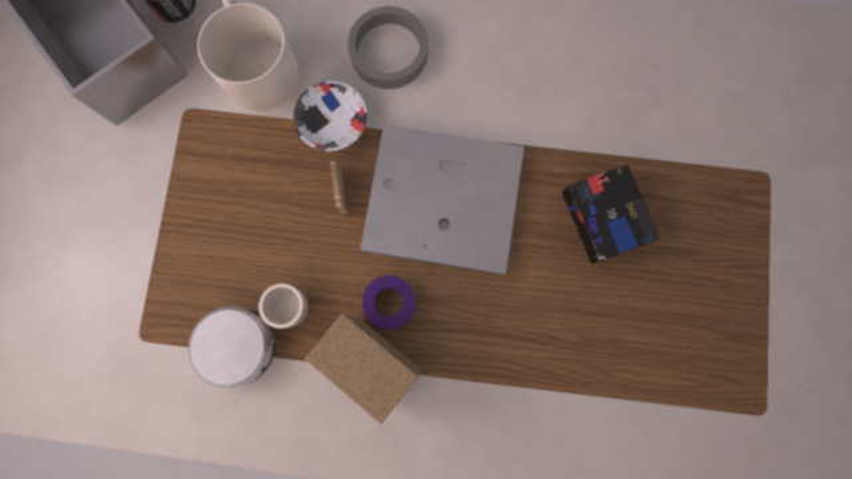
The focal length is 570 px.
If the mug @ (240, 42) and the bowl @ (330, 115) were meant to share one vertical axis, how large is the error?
10.8 centimeters
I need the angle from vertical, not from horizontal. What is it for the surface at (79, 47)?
90 degrees
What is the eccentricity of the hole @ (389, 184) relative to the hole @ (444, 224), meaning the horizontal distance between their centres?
7.7 centimeters
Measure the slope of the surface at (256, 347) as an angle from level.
1 degree
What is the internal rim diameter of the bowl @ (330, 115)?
7.8 centimeters
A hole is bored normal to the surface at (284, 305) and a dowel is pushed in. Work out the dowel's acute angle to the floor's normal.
0 degrees
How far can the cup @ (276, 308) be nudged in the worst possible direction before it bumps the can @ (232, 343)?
0.4 centimeters
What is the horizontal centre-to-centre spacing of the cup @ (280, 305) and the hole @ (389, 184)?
17.8 centimeters
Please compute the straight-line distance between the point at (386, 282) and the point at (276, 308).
12.6 centimeters
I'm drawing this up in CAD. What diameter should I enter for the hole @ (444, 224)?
1.4 centimeters
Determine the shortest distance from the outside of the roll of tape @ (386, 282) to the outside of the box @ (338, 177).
8.6 centimeters
